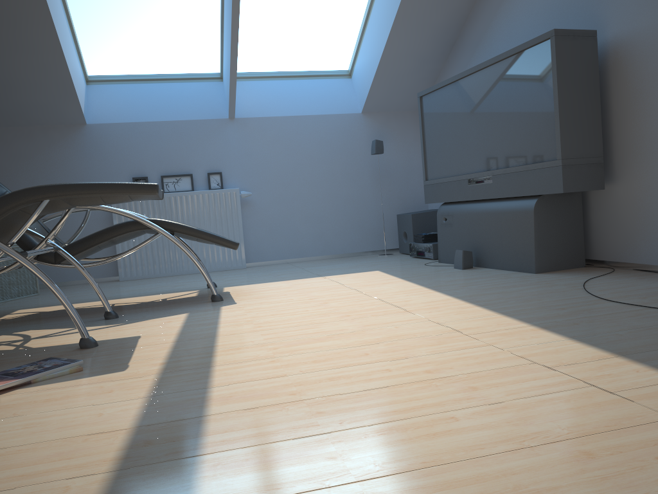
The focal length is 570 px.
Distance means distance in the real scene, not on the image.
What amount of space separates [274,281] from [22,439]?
117 inches

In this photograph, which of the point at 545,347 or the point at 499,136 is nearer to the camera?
the point at 545,347

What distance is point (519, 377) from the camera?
5.18ft

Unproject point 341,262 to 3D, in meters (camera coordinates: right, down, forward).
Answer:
(0.12, 0.15, 5.46)

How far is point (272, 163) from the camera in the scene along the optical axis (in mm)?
5811

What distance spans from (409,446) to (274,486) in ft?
0.98

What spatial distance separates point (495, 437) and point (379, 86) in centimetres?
491

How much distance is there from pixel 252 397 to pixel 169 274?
412cm

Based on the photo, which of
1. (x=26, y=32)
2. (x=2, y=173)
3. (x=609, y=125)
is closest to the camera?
(x=609, y=125)

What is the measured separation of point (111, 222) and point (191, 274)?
2.97 feet

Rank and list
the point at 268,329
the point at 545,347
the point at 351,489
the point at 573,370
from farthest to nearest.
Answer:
the point at 268,329 → the point at 545,347 → the point at 573,370 → the point at 351,489

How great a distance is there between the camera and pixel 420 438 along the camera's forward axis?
122 centimetres

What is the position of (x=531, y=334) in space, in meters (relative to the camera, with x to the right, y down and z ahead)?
(0.73, 0.31, 2.04)

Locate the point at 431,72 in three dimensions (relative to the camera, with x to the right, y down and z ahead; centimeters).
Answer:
(101, -172, 563)

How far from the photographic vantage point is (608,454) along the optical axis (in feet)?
3.53

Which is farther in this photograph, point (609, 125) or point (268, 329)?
point (609, 125)

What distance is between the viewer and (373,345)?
6.80 feet

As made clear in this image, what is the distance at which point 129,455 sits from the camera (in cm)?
126

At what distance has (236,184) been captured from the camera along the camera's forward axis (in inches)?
226

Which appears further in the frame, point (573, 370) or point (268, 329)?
point (268, 329)

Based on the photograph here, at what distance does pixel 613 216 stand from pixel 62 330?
3260 mm

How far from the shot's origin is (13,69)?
4615 millimetres

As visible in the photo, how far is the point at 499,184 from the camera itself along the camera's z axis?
3930 mm
